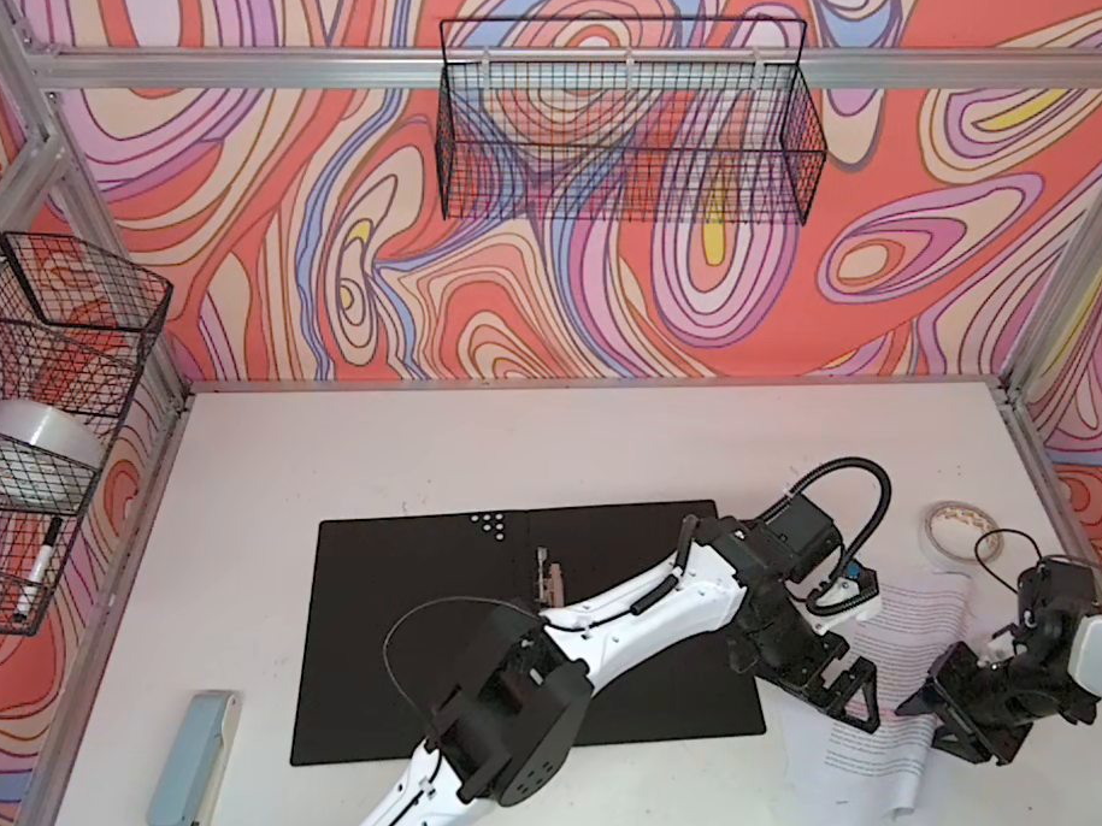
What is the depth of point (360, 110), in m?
0.980
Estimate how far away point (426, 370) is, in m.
1.268
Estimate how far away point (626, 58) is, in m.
0.901
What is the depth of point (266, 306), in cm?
117.7
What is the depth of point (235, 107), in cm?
97.2
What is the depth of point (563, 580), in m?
1.020
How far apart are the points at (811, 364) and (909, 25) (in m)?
0.470
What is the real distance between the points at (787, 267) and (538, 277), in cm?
32.5
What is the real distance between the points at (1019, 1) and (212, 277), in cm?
98.1
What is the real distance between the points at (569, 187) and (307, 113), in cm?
30.8
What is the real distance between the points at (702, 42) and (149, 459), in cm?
87.9
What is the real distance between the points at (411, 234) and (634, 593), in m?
0.624
